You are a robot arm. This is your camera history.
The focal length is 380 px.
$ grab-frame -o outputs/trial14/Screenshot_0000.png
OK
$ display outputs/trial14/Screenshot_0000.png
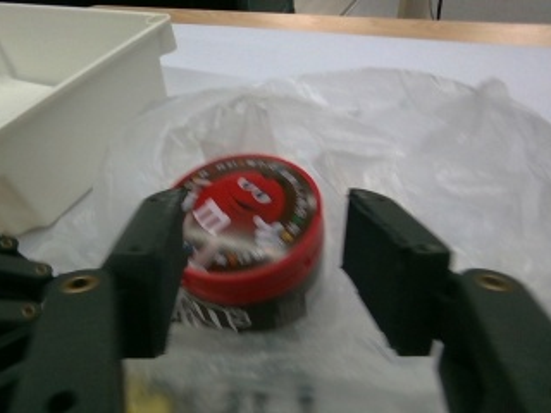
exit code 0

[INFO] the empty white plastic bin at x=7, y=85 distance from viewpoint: 413 mm
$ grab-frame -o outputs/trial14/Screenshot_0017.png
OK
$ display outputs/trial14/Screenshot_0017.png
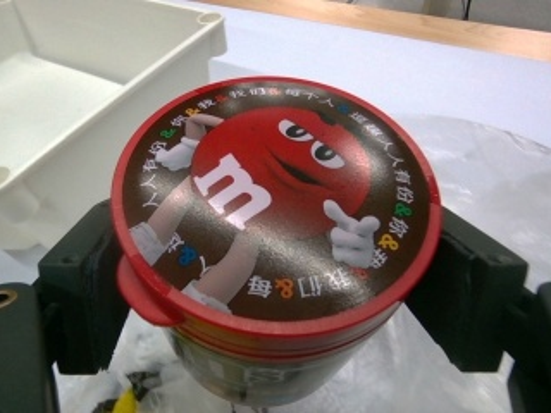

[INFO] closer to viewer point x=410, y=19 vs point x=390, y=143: point x=390, y=143
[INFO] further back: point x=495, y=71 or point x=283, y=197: point x=495, y=71
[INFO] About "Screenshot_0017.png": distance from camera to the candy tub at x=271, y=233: 69 mm
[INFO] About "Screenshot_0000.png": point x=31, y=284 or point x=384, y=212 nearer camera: point x=384, y=212
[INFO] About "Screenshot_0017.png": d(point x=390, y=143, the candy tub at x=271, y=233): 36 mm
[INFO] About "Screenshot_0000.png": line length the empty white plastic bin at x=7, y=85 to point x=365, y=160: 424 mm
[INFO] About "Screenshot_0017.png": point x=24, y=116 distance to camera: 330 mm
